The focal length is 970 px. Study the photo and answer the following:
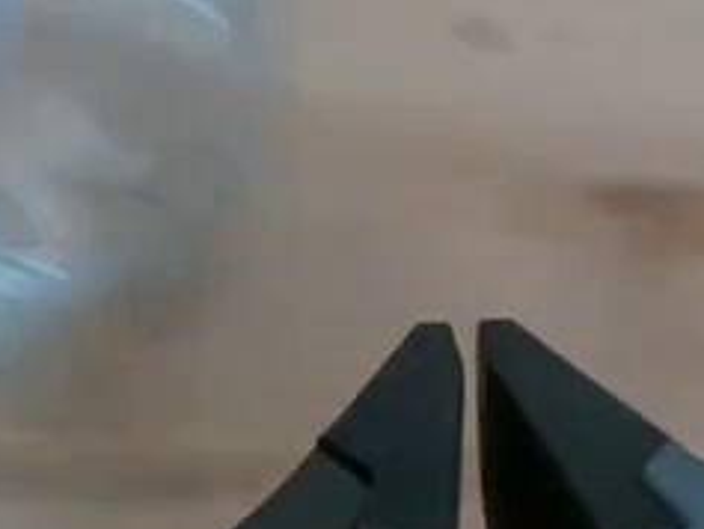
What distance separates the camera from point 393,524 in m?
0.063

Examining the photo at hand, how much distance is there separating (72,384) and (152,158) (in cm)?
3.6

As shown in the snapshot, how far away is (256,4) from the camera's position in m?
0.149

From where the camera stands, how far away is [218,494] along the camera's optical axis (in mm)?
149

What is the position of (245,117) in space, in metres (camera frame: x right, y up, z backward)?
(-0.017, 0.023, -0.149)

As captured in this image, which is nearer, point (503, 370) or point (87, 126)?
point (503, 370)

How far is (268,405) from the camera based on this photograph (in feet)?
0.489

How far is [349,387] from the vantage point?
0.490 feet

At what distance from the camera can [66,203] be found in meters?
0.148

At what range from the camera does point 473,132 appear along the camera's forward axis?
15.0cm

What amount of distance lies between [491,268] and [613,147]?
0.027m

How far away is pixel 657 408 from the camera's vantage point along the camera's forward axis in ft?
0.495

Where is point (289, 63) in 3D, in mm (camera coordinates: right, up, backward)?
(-10, 32, -150)

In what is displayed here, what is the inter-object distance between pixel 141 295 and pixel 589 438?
0.089 m

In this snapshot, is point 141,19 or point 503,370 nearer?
point 503,370

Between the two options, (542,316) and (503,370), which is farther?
(542,316)

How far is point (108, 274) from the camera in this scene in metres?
0.149

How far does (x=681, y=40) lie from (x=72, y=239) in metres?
0.101

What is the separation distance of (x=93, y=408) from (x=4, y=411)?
13mm

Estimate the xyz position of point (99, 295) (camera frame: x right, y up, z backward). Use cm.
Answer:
(-3.8, -0.5, -14.9)
